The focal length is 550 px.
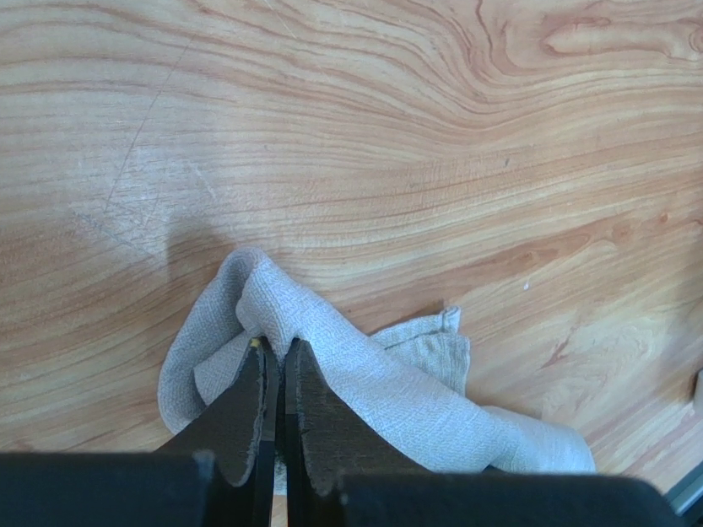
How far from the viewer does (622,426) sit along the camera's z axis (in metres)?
0.39

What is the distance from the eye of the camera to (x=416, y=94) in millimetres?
192

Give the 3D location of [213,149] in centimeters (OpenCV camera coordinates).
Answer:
(-3.8, -3.1, 14.8)

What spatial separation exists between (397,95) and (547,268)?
0.433 ft

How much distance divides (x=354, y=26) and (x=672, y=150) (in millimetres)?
238

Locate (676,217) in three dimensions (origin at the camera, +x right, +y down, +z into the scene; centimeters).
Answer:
(19.5, -2.7, 35.8)

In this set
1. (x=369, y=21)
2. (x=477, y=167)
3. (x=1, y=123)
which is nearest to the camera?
(x=1, y=123)

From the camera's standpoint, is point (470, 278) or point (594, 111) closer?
point (470, 278)

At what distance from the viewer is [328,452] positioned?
0.246ft

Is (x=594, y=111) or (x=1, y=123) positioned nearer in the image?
(x=1, y=123)

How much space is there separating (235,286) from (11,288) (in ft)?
0.19

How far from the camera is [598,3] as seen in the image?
0.25 meters

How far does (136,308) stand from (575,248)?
0.22m

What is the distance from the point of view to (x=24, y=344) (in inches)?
4.99

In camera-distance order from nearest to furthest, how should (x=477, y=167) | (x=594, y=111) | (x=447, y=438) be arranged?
(x=447, y=438)
(x=477, y=167)
(x=594, y=111)

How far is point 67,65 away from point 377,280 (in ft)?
0.40

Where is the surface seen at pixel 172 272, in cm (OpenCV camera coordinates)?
(-5.0, 0.3, 14.9)

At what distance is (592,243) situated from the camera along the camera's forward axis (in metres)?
0.30

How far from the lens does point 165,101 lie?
137mm

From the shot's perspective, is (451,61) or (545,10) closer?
(451,61)

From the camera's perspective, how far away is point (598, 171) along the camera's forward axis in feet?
0.93

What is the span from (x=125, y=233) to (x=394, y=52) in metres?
0.10

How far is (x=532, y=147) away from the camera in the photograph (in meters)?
0.24
